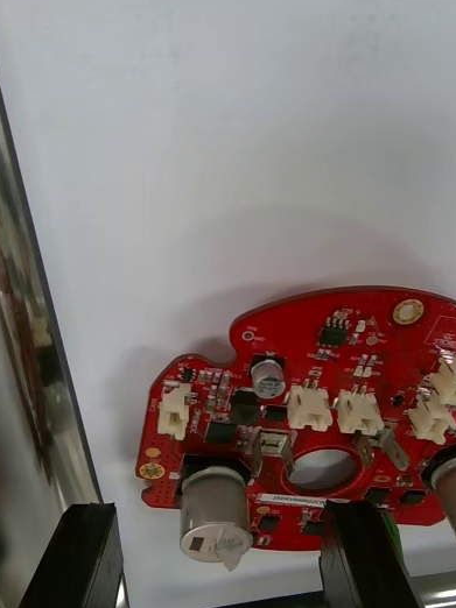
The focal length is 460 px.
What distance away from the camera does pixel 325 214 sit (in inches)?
3.74

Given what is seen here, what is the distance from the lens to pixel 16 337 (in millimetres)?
93

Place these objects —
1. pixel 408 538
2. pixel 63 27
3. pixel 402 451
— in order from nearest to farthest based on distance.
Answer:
1. pixel 63 27
2. pixel 402 451
3. pixel 408 538

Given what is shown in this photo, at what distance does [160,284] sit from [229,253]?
0.053 ft

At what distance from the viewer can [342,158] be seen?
9.1 cm

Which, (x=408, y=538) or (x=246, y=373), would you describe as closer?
(x=246, y=373)

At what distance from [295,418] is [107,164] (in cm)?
6.2

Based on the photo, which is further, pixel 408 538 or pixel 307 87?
pixel 408 538

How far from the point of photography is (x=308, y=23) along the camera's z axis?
0.08m

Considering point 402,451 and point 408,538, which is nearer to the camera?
point 402,451

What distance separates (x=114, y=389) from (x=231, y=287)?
1.44 inches

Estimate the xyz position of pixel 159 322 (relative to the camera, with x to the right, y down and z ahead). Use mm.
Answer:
(-15, 4, 101)

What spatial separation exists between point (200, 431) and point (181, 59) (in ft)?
0.25

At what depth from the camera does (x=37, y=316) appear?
0.10 metres

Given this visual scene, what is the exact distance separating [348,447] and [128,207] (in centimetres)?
7.4

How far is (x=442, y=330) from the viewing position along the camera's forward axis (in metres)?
0.09

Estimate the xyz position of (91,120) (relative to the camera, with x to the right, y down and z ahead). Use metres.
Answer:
(-0.025, -0.034, 0.083)

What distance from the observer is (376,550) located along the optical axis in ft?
0.28

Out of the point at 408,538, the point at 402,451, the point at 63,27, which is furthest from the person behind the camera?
the point at 408,538

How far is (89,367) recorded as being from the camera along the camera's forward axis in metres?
0.10

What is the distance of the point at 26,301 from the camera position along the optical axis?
0.306 feet

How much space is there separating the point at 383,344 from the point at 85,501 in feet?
0.28

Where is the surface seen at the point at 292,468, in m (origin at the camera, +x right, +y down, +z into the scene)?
(0.015, 0.039, 0.110)
